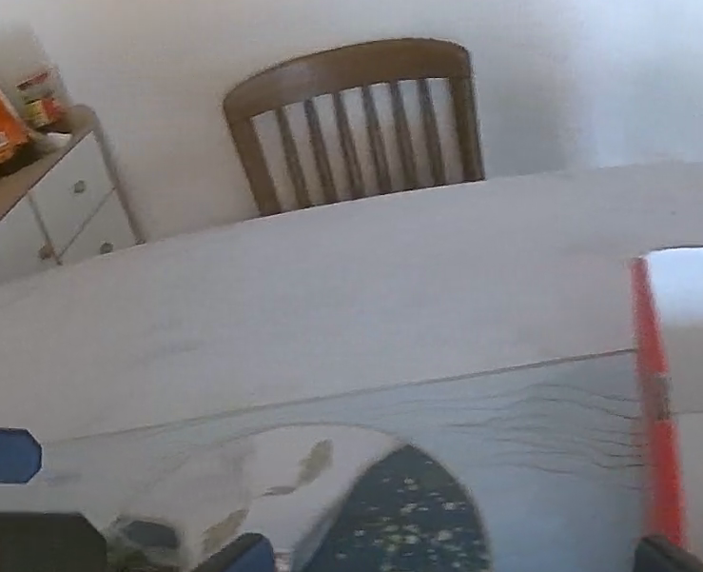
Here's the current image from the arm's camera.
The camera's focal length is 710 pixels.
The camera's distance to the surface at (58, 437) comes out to 0.518 metres.
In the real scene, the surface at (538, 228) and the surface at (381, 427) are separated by 0.254 metres, point to point.
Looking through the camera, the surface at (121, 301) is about 0.680 metres away.
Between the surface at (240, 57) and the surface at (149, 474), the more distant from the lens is the surface at (240, 57).
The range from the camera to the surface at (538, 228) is 0.595 metres.
